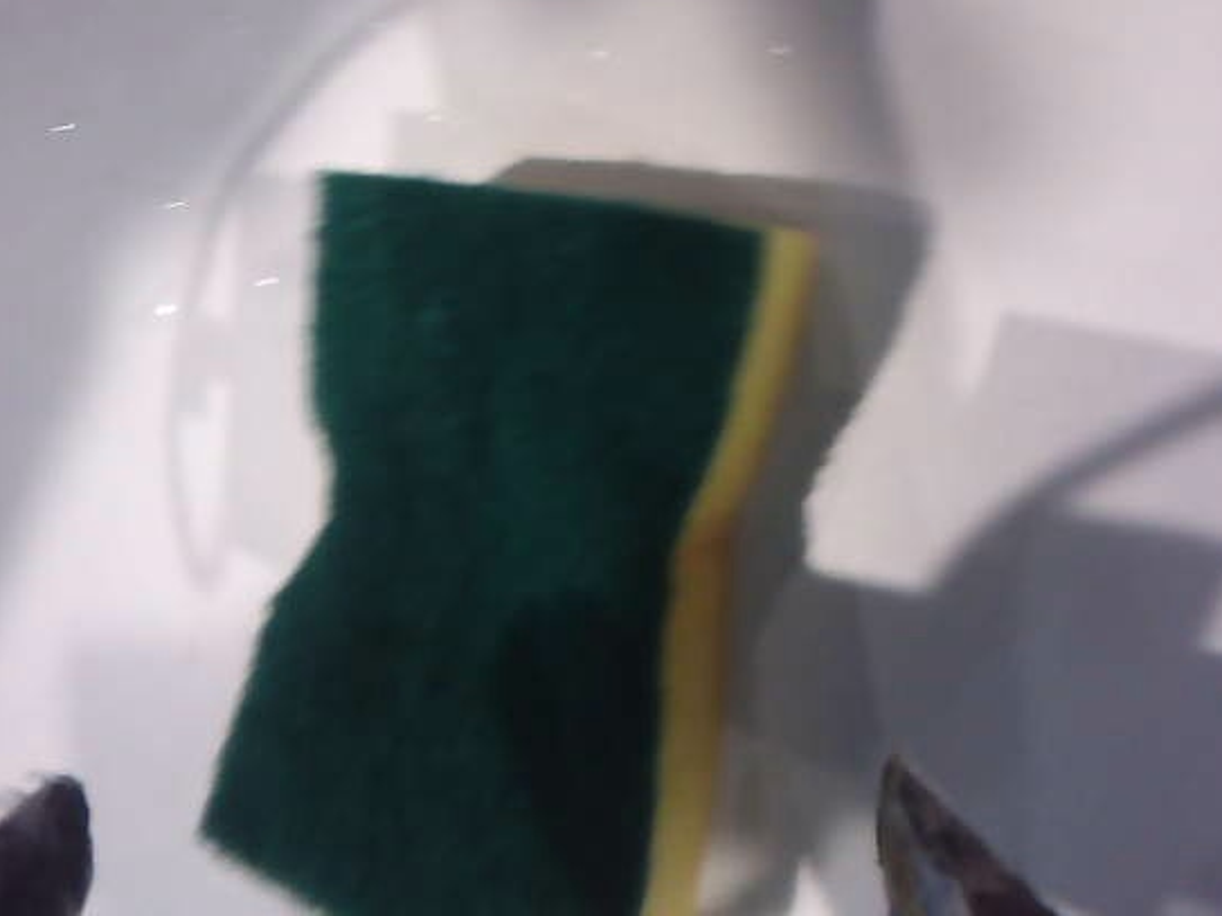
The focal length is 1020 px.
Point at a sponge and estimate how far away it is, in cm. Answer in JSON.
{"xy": [480, 723], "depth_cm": 13.8}
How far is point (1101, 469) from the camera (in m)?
0.121
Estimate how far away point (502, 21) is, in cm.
16.7
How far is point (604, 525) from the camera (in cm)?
13.5
